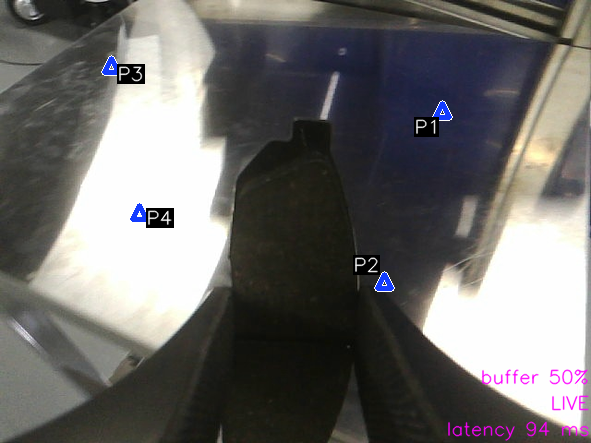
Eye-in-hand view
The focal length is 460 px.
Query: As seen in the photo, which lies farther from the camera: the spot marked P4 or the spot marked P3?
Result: Looking at the spot marked P4 and the spot marked P3, the one further back is the spot marked P3.
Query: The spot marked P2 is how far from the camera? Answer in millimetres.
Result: The depth of the spot marked P2 is 345 mm.
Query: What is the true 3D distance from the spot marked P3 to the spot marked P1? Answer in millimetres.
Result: distance from the spot marked P3 to the spot marked P1 is roughly 373 mm
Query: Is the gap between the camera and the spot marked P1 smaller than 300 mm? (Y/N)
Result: N
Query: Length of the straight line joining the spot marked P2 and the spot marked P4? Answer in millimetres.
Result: Straight-line distance, the spot marked P2 to the spot marked P4: 203 mm.
